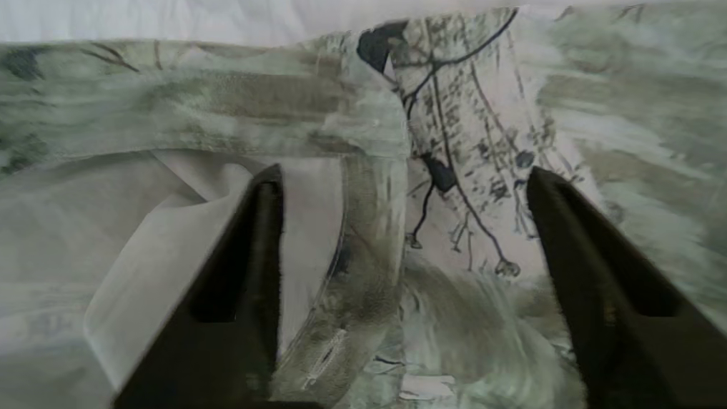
**Camera distance of the spot at column 519, row 91?
1: 7.0 inches 2: 4.6 inches**
1

**Between the spot at column 505, row 26 and the spot at column 339, row 9, how far is it?
1: 3.5 inches 2: 6.1 inches 3: 10.6 inches 4: 18.5 inches**
1

**what is distance of the spot at column 557, row 111 to the camera
1: 3.6 inches 2: 6.8 inches**
2

**Which is farther out, the spot at column 339, row 9 or the spot at column 505, row 26?
1: the spot at column 505, row 26 2: the spot at column 339, row 9**
2

